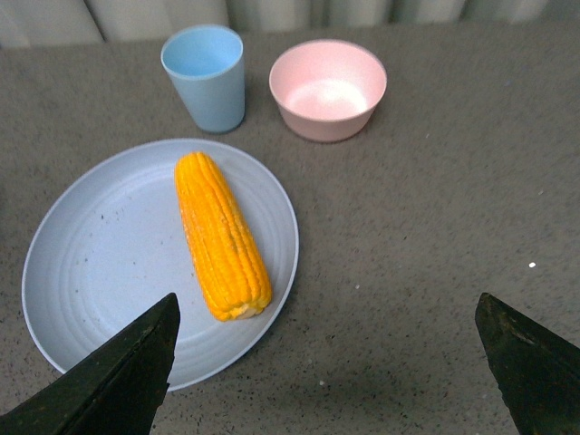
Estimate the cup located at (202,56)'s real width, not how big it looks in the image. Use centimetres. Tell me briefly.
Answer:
For the cup located at (202,56), the width is 6.8 centimetres.
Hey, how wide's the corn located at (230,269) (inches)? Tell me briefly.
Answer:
The breadth of the corn located at (230,269) is about 1.9 inches.
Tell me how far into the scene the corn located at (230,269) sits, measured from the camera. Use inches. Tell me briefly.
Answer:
The range from the camera to the corn located at (230,269) is 10.2 inches.
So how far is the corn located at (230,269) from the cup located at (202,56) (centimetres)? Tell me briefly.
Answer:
Straight-line distance, the corn located at (230,269) to the cup located at (202,56): 23.7 centimetres.
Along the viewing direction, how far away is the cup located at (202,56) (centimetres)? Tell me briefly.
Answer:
Seen from the camera, the cup located at (202,56) lies at a depth of 37.0 centimetres.
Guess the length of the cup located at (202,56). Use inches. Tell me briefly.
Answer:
End to end, the cup located at (202,56) spans about 4.0 inches.
